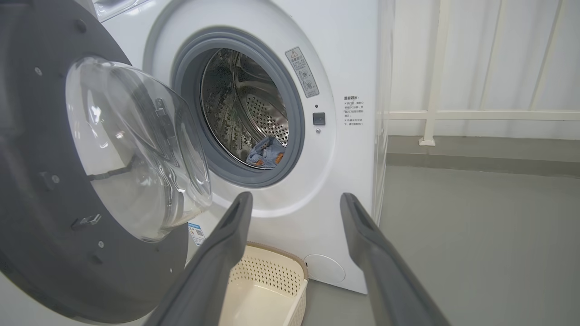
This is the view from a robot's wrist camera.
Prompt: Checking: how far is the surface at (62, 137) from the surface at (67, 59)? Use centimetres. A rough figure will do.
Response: 10 cm

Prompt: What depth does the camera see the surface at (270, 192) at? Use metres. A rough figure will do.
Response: 0.54 m

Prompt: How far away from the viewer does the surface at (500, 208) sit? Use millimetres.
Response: 772 mm

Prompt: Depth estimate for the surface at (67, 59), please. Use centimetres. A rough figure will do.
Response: 24 cm

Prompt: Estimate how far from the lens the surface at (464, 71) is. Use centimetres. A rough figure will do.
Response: 96 cm

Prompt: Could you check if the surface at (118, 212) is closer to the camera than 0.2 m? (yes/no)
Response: no

